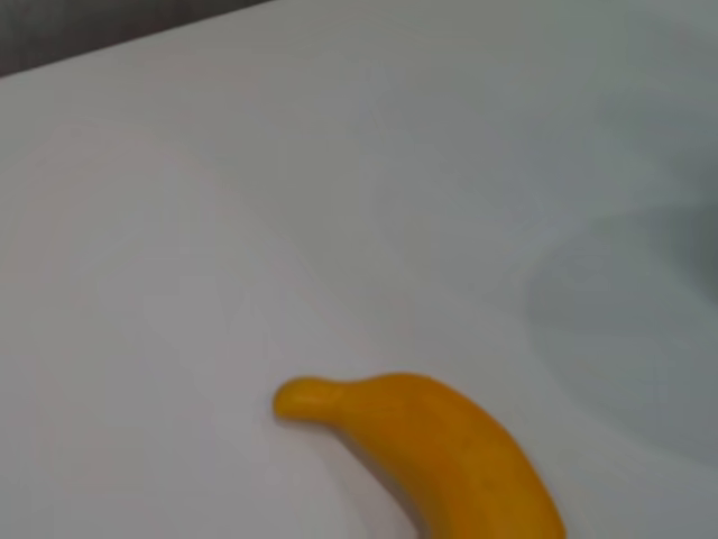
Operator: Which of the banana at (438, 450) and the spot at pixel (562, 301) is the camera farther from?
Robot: the spot at pixel (562, 301)
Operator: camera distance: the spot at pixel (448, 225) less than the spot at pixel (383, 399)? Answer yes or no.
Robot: no
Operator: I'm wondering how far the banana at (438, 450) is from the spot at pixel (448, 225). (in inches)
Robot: 5.2 inches
